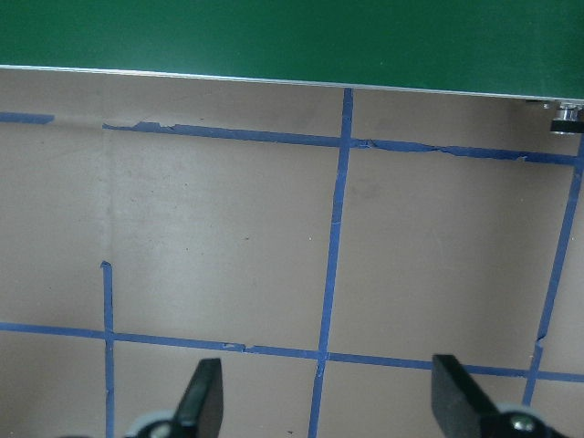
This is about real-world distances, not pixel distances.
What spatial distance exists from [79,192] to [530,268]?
488 millimetres

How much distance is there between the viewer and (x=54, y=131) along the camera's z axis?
17.39 inches

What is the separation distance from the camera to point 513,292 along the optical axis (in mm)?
457

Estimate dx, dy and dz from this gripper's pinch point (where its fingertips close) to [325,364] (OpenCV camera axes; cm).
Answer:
(2.4, 10.9, 32.5)

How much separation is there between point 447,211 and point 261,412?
315mm

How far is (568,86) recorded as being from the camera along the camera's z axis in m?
0.341

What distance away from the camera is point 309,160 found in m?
0.437

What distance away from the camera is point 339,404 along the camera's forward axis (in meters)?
0.495

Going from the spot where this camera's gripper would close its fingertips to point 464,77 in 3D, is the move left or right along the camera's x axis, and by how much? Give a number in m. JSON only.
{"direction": "right", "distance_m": 0.126}

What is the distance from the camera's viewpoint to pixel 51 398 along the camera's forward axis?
0.509 metres

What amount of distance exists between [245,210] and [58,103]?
0.723ft

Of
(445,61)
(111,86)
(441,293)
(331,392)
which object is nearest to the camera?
(445,61)

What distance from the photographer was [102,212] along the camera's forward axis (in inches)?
18.03

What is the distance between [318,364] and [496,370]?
201 mm

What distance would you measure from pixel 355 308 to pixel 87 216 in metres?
0.309

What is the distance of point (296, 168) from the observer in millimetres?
439

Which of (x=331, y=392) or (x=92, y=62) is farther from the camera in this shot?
(x=331, y=392)

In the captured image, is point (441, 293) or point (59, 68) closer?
point (59, 68)

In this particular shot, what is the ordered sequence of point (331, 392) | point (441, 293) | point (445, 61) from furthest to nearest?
point (331, 392) → point (441, 293) → point (445, 61)

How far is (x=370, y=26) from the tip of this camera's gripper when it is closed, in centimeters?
28.2

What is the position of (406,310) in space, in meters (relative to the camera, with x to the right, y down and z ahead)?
(0.124, 0.101, 0.467)

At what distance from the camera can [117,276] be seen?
1.552 ft

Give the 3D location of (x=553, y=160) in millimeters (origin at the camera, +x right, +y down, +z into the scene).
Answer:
(261, -59, 426)

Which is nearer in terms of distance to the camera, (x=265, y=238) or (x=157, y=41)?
(x=157, y=41)

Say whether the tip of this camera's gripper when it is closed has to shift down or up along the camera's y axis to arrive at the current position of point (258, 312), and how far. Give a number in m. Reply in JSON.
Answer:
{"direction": "down", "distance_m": 0.047}

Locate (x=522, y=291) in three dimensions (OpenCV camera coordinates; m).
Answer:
(0.246, 0.078, 0.456)

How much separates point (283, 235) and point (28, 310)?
0.308m
